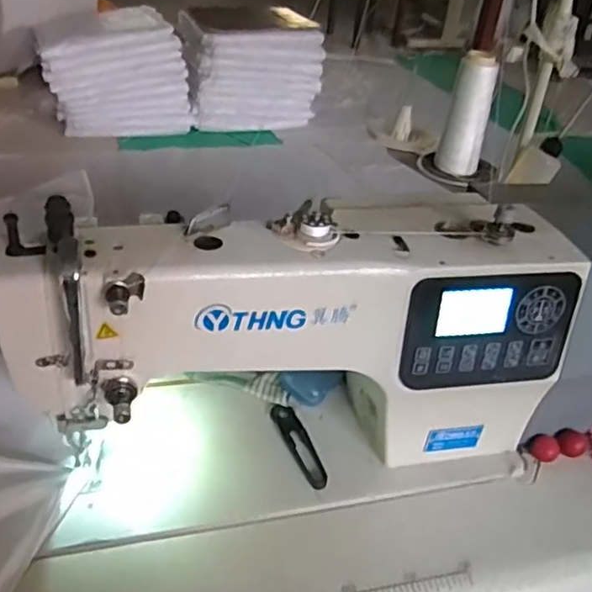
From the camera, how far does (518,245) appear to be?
1.718 ft

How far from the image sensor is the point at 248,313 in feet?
1.585

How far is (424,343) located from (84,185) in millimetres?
577

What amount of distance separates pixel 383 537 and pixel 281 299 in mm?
231

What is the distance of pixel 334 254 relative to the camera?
1.627 ft

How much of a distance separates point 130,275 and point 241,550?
0.833ft

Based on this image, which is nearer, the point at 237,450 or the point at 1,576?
the point at 1,576

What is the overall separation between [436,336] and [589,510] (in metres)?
0.241

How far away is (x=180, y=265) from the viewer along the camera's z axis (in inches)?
18.16

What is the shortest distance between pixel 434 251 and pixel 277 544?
0.902ft

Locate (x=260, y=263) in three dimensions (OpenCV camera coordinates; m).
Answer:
(-0.026, -0.024, 0.479)

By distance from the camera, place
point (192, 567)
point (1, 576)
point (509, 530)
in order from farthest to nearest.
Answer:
point (509, 530), point (192, 567), point (1, 576)

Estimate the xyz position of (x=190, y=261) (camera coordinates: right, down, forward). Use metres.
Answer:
(-0.076, -0.025, 0.467)

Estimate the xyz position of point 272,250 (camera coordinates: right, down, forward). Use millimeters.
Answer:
(-18, -35, 495)

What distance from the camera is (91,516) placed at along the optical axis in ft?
1.800

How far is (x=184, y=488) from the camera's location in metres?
0.589

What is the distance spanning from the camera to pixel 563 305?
0.539 m

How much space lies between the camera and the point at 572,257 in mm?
531

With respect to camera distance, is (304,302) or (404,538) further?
(404,538)

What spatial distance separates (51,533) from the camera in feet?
1.726

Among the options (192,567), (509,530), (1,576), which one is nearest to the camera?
(1,576)

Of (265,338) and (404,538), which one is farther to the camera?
(404,538)

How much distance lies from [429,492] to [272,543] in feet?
0.504
